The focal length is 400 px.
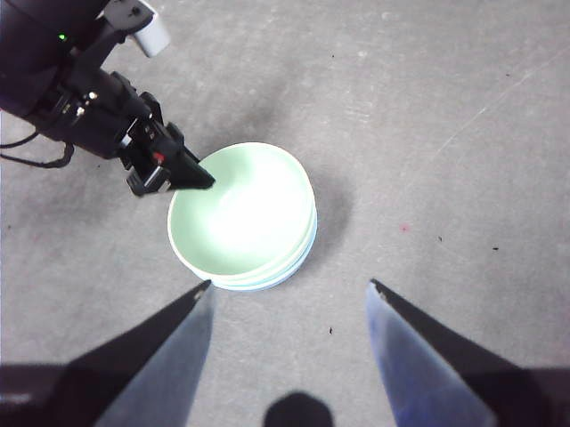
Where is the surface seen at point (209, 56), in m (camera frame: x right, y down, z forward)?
(-0.116, -0.221, 0.570)

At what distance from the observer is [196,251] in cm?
36.8

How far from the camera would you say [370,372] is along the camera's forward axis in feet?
1.179

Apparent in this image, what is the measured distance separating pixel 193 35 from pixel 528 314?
0.555 meters

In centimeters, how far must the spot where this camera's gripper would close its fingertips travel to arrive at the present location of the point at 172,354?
5.0

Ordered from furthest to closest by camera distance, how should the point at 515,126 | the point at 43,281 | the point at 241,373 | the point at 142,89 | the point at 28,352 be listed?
1. the point at 142,89
2. the point at 515,126
3. the point at 43,281
4. the point at 28,352
5. the point at 241,373

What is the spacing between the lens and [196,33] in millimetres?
596

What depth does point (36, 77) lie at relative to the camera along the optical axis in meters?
0.262

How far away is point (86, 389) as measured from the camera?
0.199ft

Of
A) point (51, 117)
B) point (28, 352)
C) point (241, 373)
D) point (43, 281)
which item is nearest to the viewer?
point (51, 117)

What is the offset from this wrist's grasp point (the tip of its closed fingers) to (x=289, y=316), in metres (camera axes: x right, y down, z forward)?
(-0.003, 0.075, 0.255)

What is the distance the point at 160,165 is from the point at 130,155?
0.029 meters

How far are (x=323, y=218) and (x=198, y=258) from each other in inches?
5.69

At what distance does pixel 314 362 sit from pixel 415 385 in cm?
29.0

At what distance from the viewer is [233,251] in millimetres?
395

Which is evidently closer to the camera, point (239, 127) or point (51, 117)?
point (51, 117)

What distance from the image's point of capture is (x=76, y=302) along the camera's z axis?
0.416 m

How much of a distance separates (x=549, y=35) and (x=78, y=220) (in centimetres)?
63.5

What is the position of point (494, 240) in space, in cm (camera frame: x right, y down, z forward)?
(20.2, 2.8, 40.3)

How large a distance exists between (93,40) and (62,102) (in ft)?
0.159

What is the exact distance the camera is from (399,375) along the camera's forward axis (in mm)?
103

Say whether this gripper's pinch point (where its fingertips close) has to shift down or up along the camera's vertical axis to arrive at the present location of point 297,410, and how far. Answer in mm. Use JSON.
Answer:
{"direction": "down", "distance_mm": 147}

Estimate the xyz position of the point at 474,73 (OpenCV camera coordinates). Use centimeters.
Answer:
(22.9, -17.5, 50.8)

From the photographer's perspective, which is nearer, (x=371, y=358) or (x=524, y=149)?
(x=371, y=358)

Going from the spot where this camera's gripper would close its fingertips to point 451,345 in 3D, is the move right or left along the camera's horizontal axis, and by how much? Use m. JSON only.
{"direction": "right", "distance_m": 0.035}

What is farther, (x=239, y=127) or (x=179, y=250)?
(x=239, y=127)

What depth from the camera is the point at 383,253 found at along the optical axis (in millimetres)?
410
